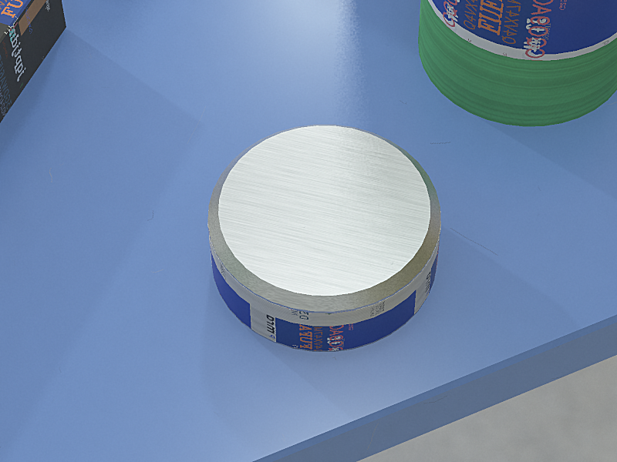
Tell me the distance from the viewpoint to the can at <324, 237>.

~0.601 m

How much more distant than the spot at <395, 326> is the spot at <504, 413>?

~0.927 m

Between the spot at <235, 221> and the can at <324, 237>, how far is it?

~0.033 m

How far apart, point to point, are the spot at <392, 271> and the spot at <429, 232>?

~0.022 m

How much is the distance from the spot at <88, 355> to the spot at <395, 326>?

~0.113 m

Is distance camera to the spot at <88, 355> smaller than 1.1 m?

yes

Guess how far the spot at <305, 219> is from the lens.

~0.606 m

